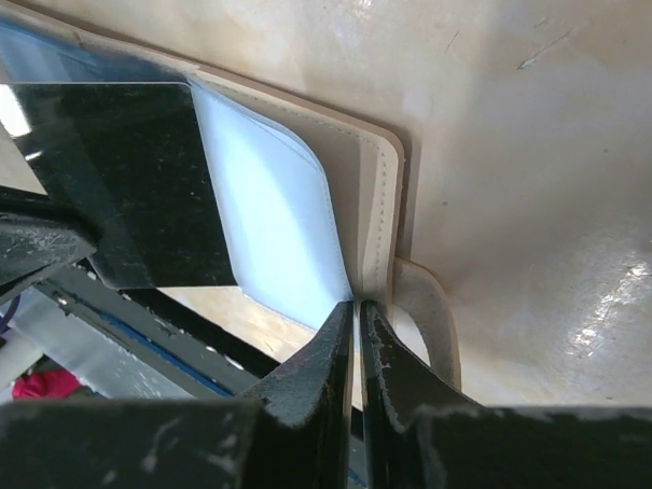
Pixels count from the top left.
Seen from the camera, the spot at pixel x=606, y=185 lies at a depth of 79 millimetres.
Seen from the camera, the spot at pixel x=623, y=231 lies at a depth of 83 millimetres.
Seen from the camera, the spot at pixel x=318, y=387 lies at a depth of 81 millimetres.
Seen from the camera, the spot at pixel x=51, y=12 lies at a depth of 145 millimetres.
Seen from the camera, the spot at pixel x=190, y=217 lies at a depth of 154 millimetres.
Seen from the camera, the spot at pixel x=538, y=181 lies at a depth of 87 millimetres.
